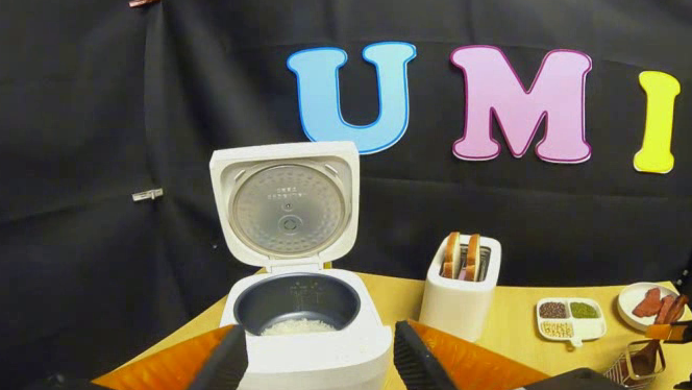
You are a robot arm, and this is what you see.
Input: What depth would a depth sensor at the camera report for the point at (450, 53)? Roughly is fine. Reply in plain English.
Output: About 0.68 m.
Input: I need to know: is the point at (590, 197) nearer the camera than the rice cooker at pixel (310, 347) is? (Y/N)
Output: N
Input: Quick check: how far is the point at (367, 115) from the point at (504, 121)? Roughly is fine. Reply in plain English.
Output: Roughly 0.33 m in a straight line.
